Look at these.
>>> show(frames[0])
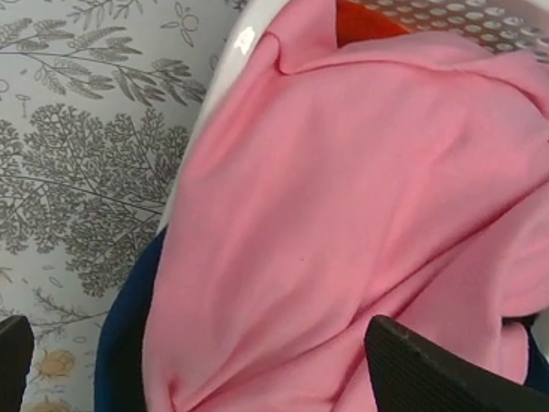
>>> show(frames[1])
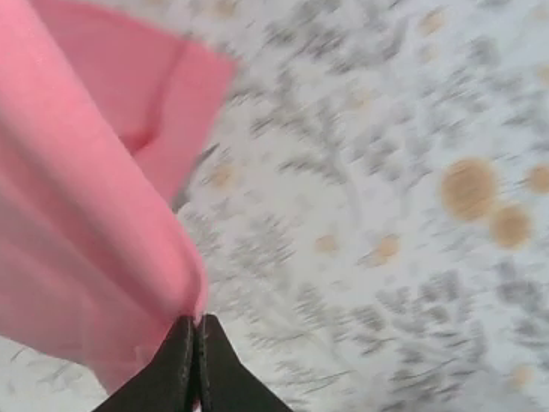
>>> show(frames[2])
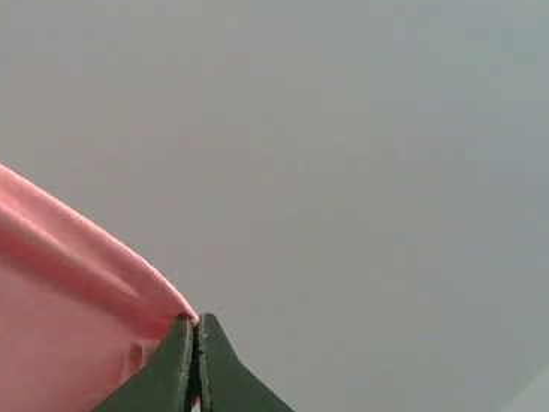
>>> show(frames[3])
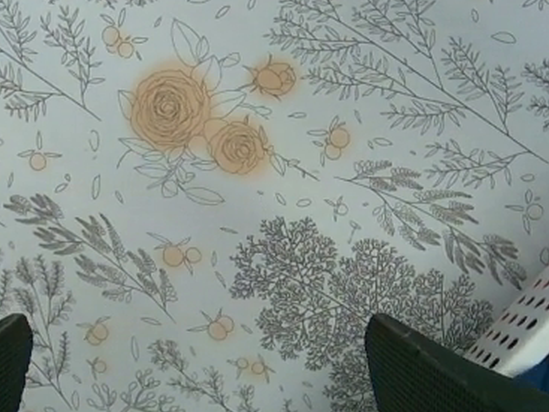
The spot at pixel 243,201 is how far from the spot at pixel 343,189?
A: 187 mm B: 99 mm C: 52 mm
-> C
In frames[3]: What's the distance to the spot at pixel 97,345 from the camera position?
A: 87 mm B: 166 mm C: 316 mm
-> C
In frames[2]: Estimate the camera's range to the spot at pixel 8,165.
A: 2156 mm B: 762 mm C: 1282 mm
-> B
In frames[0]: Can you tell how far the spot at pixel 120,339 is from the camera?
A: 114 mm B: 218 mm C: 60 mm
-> B
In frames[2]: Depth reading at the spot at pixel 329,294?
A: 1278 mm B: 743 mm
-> B
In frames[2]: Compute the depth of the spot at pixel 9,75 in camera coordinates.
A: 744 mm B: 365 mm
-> A
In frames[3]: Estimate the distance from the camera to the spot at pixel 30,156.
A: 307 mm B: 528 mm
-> A
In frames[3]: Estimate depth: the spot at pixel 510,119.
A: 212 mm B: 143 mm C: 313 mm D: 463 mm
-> C
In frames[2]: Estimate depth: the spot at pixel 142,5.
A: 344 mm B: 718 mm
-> B
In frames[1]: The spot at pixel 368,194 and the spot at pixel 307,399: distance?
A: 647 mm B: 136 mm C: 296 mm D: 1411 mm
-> B
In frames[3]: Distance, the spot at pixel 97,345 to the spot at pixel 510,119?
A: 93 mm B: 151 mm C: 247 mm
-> C
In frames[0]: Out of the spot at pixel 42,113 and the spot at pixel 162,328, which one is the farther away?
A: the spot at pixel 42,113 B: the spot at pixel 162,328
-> A
